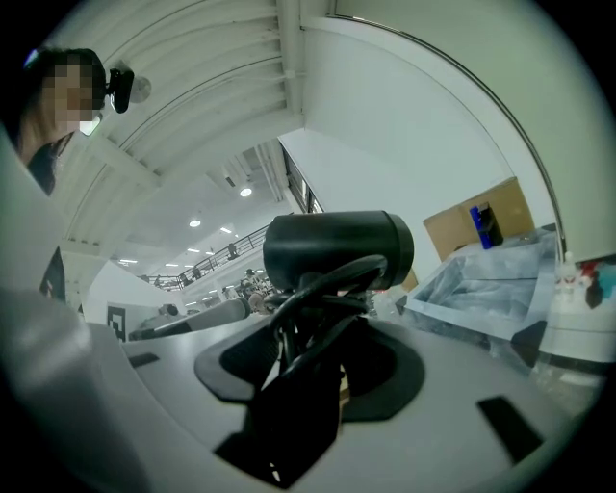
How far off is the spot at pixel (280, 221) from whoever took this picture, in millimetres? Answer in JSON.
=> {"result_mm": 121}
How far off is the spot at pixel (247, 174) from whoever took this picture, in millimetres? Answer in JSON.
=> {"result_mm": 4879}
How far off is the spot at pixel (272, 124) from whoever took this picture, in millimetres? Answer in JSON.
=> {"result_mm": 1392}
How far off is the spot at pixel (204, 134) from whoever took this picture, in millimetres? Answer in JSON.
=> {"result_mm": 1158}
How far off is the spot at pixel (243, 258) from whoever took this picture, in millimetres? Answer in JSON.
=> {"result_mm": 5818}
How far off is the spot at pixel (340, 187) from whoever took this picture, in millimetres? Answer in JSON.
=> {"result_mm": 1633}
